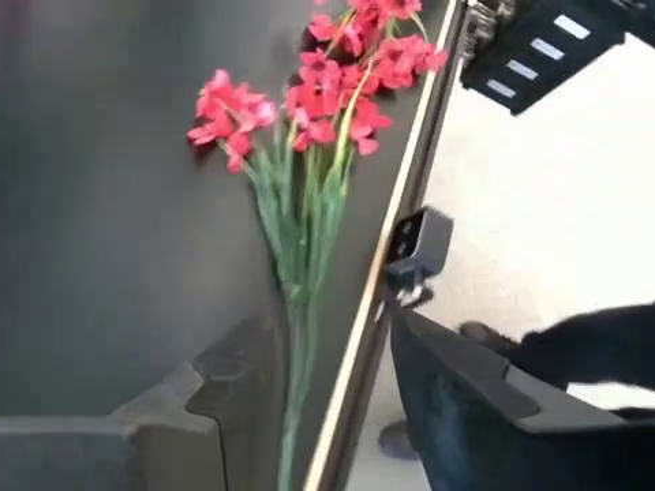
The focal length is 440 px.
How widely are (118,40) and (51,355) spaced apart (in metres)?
0.250

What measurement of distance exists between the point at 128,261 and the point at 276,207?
4.58 inches

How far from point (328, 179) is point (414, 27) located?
21.0 centimetres

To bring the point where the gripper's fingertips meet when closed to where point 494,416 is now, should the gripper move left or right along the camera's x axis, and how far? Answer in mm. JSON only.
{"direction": "right", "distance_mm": 21}

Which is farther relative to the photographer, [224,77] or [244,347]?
[224,77]

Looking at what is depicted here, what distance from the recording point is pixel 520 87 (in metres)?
0.708

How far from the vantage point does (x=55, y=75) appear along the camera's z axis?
32.0 centimetres

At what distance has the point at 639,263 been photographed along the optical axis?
1830mm

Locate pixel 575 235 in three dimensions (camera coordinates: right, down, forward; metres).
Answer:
(0.940, -0.038, 1.747)

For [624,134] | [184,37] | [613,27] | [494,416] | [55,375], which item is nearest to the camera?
[494,416]

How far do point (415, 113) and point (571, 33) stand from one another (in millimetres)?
336

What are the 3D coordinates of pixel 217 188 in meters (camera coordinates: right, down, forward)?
(-0.087, -0.044, 0.343)

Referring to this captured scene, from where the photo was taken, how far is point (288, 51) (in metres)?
0.405

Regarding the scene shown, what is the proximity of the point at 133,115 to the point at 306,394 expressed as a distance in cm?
25.1

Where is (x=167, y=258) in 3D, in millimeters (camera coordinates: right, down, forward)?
(-117, 9, 314)

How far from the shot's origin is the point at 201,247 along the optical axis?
326 mm

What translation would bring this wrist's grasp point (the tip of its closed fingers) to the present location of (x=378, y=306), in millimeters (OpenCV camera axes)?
(39, 29, 252)

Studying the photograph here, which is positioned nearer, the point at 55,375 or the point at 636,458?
the point at 636,458

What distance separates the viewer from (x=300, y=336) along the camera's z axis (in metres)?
0.332

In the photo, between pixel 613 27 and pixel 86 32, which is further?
pixel 613 27

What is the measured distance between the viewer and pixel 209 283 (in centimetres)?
32.0

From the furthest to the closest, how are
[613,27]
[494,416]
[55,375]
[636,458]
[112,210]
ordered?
[613,27] → [112,210] → [55,375] → [494,416] → [636,458]

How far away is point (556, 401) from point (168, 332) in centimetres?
27.8

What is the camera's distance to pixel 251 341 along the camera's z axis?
0.270 feet

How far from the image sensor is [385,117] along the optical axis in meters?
0.418

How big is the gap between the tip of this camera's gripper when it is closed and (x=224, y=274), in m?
0.230

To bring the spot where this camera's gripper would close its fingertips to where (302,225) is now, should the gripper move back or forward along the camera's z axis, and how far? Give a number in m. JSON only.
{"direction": "forward", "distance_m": 0.237}
